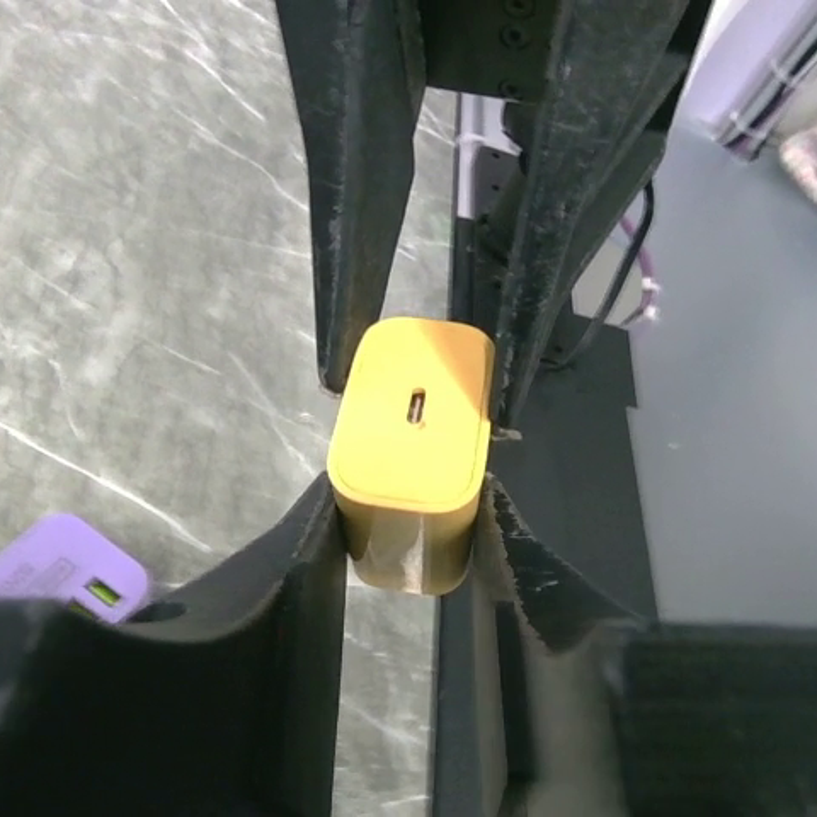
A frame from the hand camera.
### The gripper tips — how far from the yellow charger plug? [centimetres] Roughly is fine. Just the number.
3

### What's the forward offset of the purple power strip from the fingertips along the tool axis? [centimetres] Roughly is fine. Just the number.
3

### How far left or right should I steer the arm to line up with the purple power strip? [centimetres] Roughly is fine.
13 to the left

